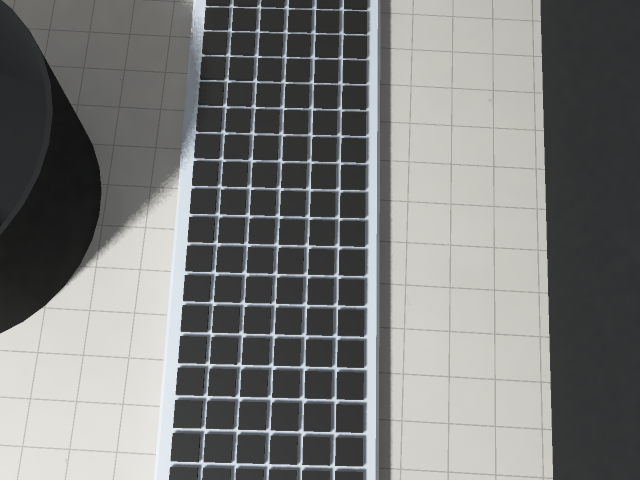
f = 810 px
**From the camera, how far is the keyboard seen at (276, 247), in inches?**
approximately 20.1 inches

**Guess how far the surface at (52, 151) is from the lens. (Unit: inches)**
approximately 16.8 inches

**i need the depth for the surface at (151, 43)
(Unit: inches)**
approximately 22.4 inches

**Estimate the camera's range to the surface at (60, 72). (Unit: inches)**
approximately 22.1 inches

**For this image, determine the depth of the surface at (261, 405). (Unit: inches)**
approximately 18.8 inches

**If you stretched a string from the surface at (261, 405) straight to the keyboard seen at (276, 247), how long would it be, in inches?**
approximately 3.9 inches

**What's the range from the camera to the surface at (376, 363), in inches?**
approximately 19.3 inches

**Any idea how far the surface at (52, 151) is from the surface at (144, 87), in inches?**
approximately 5.7 inches

